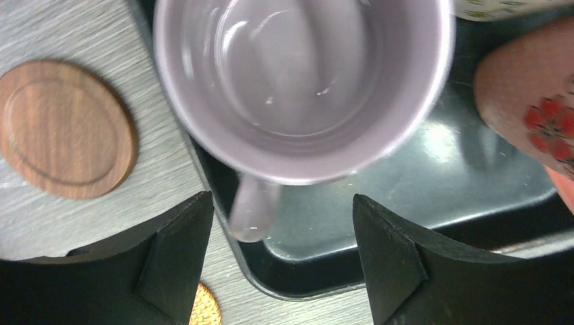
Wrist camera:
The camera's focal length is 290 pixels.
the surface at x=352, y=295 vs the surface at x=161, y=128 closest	the surface at x=161, y=128
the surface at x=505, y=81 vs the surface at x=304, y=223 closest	the surface at x=505, y=81
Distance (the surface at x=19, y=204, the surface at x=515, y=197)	34.7 cm
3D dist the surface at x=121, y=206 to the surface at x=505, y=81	24.1 cm
